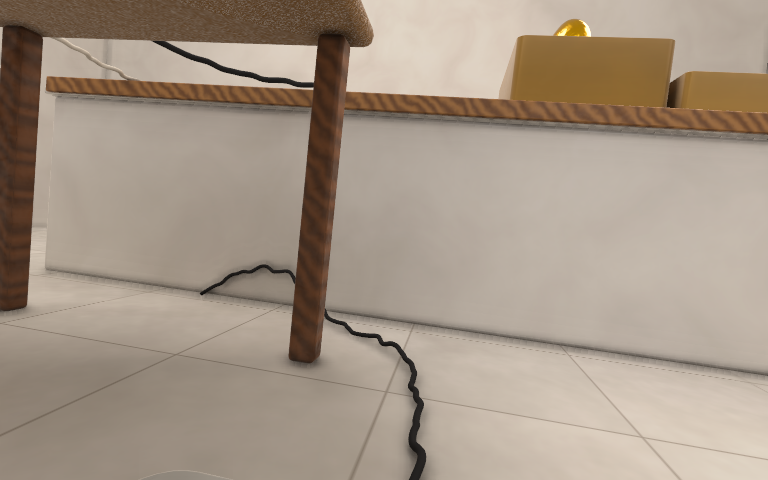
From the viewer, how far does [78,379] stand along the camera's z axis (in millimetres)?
689

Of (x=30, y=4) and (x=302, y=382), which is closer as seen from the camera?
(x=302, y=382)

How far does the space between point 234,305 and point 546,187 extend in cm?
104.6

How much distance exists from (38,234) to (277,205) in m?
2.237

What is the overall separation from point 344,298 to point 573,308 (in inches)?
27.98

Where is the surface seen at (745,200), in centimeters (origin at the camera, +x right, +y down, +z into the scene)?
(100.8, -11.0, 112.0)

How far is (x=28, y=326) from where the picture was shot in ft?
3.010

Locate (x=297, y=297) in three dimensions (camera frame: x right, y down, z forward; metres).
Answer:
(-0.185, 0.123, 0.858)

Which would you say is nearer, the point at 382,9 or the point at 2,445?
the point at 2,445

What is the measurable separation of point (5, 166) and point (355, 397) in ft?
3.330

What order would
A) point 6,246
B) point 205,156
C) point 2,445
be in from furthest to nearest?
1. point 205,156
2. point 6,246
3. point 2,445

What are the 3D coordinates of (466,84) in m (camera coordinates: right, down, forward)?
(0.597, -1.125, 2.905)

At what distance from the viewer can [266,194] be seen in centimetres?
136.4

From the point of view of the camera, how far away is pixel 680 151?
1144mm

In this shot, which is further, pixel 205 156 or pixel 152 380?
pixel 205 156

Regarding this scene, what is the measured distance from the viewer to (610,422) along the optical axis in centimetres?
73.8

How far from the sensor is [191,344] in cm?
91.1

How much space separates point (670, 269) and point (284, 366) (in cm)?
109.7

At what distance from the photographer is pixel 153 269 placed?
1447 mm

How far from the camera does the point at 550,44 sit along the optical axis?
1.409 meters

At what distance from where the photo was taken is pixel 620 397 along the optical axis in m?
0.863

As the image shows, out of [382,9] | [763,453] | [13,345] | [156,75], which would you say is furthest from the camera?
[156,75]

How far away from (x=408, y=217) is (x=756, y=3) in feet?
9.915
